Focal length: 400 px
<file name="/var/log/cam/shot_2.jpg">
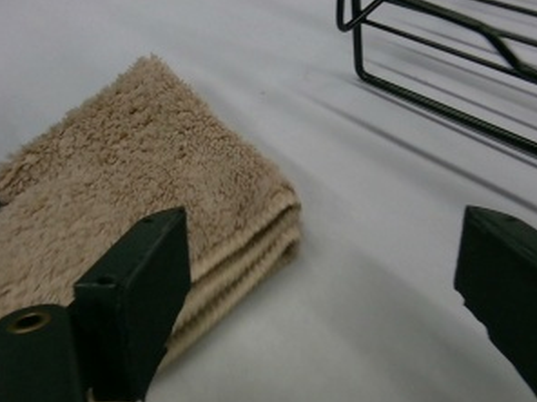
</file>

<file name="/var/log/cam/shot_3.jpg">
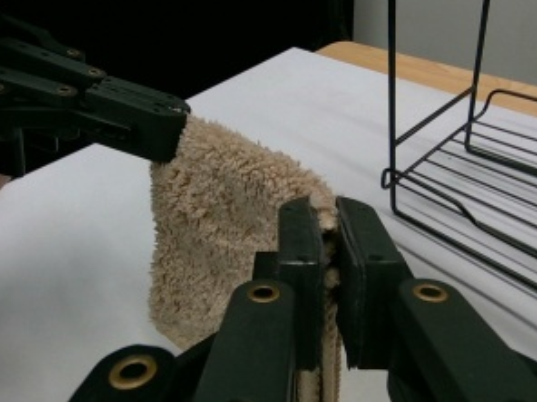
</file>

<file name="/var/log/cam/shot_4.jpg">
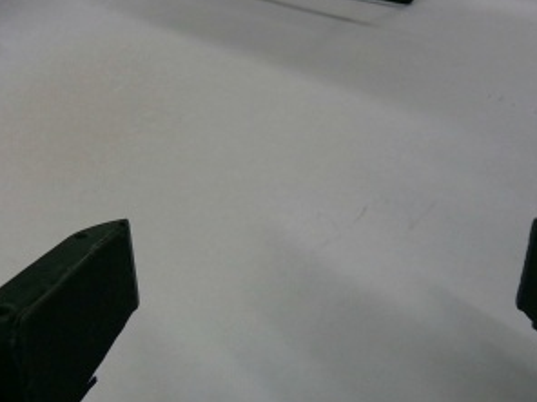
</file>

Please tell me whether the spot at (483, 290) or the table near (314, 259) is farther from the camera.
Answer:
The table near (314, 259).
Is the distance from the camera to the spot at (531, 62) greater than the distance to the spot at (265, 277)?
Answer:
Yes.
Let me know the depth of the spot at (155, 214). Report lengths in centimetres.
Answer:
About 17.7 centimeters.
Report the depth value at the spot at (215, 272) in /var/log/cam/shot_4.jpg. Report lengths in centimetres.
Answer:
About 15.1 centimeters.
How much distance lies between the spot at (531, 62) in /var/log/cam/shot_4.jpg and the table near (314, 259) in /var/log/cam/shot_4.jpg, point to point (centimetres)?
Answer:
About 13.7 centimeters.
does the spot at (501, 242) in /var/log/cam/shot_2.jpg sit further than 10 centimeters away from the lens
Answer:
No.
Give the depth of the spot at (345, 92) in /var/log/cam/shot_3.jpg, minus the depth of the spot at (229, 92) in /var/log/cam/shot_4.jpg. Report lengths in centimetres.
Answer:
26.0 centimeters.
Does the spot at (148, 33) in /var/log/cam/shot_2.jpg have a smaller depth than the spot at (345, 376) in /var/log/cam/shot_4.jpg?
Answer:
No.
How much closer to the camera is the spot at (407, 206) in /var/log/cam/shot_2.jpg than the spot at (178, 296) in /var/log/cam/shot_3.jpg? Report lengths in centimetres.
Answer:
4.7 centimeters.
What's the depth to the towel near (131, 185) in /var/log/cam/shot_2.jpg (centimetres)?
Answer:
About 17.2 centimeters.
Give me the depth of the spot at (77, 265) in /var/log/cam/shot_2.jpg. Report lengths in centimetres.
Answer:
About 15.3 centimeters.
